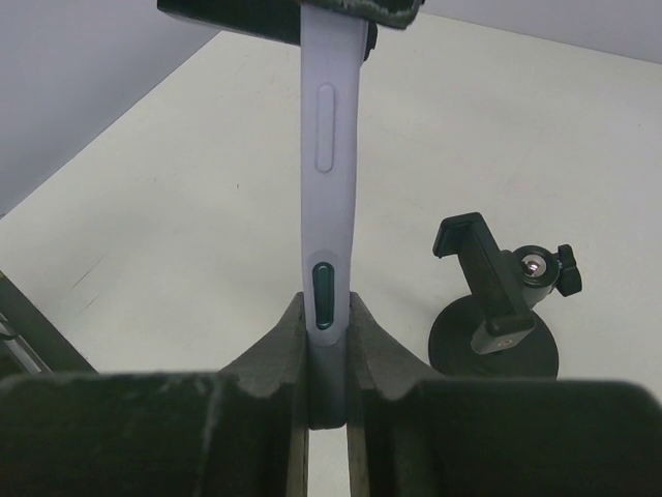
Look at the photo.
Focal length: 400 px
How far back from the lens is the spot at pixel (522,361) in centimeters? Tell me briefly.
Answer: It's roughly 35.0 centimeters from the lens.
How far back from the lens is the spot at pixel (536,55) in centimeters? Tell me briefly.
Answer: It's roughly 55.9 centimeters from the lens.
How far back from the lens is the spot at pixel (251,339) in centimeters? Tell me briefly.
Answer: It's roughly 42.2 centimeters from the lens.
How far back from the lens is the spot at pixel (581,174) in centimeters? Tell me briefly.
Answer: It's roughly 45.2 centimeters from the lens.
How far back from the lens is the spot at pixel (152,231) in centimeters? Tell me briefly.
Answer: It's roughly 52.1 centimeters from the lens.
